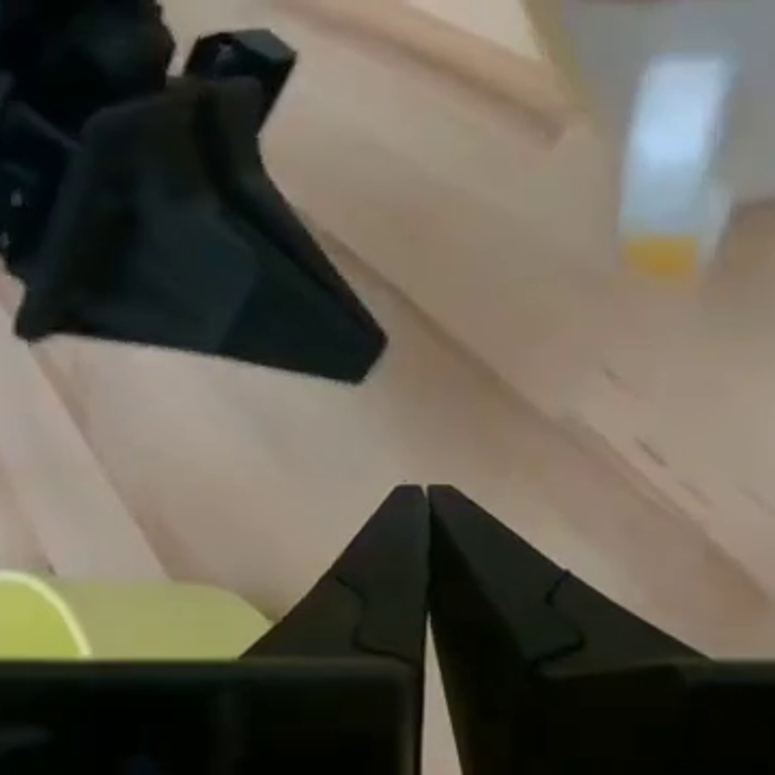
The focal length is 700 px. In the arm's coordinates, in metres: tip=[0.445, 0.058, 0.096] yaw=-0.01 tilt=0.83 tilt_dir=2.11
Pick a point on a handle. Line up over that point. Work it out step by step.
Handle: at (677, 196)
Where the gripper would land: (591, 561)
Error right in the image: about 0.040 m
Error up in the image: about 0.059 m
Image right, in the arm's axes = (cos(yaw), sin(yaw)) = (cos(-0.01), sin(-0.01)) = (1.000, -0.010)
Image up, in the arm's axes = (-sin(yaw), cos(yaw)) = (0.010, 1.000)
Move = error right * image right + error up * image up = 0.040 * (1.000, -0.010) + 0.059 * (0.010, 1.000) = (0.041, 0.059) m
Target = tip + move = (0.445, 0.058) + (0.041, 0.059) = (0.486, 0.117) m
Length of the move = sqrt(0.041^2 + 0.059^2) = 0.072 m
Lined up before the move (within 0.02 m)? 0.072 >= 0.02, so no
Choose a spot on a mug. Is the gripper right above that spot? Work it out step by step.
Mug: at (739, 87)
Where the gripper would land: (591, 561)
Error right in the image: about 0.054 m
Error up in the image: about 0.082 m
Image right, in the arm's axes = (cos(yaw), sin(yaw)) = (cos(-0.01), sin(-0.01)) = (1.000, -0.010)
Image up, in the arm's axes = (-sin(yaw), cos(yaw)) = (0.010, 1.000)
Move = error right * image right + error up * image up = 0.054 * (1.000, -0.010) + 0.082 * (0.010, 1.000) = (0.055, 0.081) m
Target = tip + move = (0.445, 0.058) + (0.055, 0.081) = (0.500, 0.139) m
Length of the move = sqrt(0.055^2 + 0.081^2) = 0.098 m
Lined up (within 0.02 m)? 0.098 >= 0.02, so no
